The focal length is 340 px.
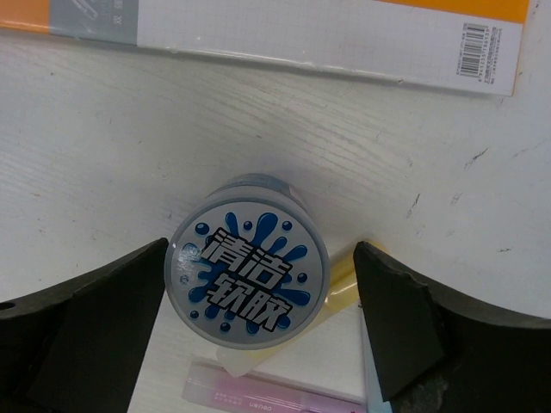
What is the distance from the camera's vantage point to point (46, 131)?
184 mm

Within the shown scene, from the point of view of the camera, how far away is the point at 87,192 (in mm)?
191

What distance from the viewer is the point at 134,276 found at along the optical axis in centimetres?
11.2

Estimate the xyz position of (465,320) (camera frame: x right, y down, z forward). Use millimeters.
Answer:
(37, 22, 66)

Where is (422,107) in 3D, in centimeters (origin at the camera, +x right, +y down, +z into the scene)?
(7.9, -5.7, 18.2)

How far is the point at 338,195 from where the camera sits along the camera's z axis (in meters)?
0.192

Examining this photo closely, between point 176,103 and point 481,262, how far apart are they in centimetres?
20.0

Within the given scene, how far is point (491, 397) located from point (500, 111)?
0.173m

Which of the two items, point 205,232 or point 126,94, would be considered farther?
point 126,94

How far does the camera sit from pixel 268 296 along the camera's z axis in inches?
5.15

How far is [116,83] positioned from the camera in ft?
0.586

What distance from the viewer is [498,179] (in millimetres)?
190

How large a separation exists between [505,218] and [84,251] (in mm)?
249

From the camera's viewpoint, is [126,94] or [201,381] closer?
[126,94]

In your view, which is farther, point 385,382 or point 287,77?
point 287,77

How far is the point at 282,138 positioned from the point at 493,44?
11.5 centimetres

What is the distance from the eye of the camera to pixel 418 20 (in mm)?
163

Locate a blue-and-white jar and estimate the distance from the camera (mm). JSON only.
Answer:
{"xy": [248, 285], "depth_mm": 130}
